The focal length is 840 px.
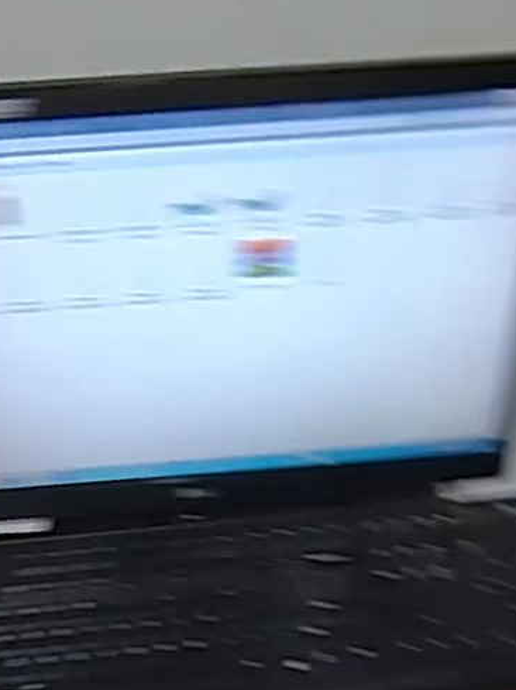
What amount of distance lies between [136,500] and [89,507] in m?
0.04

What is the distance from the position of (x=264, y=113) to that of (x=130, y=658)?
339 mm

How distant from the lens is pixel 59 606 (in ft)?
1.80

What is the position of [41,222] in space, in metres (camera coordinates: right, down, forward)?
(-0.121, -0.067, 0.469)

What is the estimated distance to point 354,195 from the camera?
491 millimetres

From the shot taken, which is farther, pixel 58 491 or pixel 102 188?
pixel 58 491

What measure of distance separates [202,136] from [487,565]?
35.0 cm

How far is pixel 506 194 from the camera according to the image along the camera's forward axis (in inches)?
19.45

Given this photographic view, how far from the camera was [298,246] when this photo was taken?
0.50 meters

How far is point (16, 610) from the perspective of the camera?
542 millimetres

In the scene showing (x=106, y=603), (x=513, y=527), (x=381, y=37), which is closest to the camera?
(x=106, y=603)

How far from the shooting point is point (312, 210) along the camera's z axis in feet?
1.61

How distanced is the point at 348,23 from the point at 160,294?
52.1 cm

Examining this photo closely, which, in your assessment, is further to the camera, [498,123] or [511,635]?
[511,635]

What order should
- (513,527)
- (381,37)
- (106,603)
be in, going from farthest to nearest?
1. (381,37)
2. (513,527)
3. (106,603)

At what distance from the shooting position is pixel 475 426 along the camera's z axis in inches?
22.58

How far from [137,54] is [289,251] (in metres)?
0.47

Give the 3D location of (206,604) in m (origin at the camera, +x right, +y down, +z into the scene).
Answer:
(-0.035, 0.175, 0.545)

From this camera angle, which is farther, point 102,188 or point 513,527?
point 513,527

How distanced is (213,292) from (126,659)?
0.24 metres

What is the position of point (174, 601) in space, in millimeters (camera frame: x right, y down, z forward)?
(-57, 174, 548)

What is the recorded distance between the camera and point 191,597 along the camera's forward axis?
0.55 m

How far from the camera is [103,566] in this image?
22.53 inches
